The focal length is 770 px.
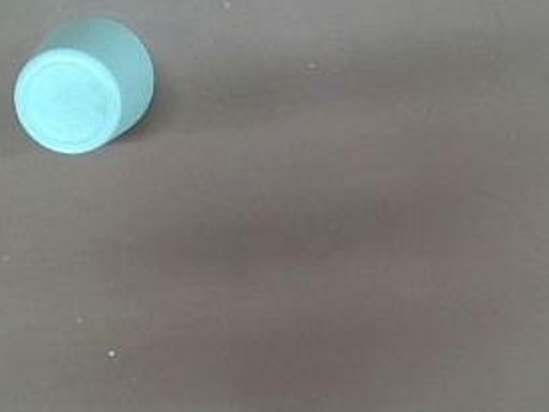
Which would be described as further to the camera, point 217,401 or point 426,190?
point 217,401

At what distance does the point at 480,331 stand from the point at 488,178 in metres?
0.115

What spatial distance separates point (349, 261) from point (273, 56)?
149 mm

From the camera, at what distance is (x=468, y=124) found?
50.3 cm

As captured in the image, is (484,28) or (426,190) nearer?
(484,28)

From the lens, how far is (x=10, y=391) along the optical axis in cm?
55.8

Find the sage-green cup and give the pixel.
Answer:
(84, 88)

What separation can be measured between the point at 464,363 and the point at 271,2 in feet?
0.952

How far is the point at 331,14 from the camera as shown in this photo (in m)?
0.480

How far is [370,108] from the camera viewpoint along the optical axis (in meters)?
0.499

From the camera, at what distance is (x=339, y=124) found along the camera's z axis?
1.645ft

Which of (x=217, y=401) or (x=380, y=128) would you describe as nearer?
(x=380, y=128)

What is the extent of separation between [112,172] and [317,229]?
14.1 centimetres

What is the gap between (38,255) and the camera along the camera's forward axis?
1.723ft

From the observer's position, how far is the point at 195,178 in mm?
511

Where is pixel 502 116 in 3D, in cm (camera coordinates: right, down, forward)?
(14.9, -5.8, 50.2)

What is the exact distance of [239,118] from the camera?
1.637 feet

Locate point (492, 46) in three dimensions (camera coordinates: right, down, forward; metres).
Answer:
(0.138, -0.100, 0.488)
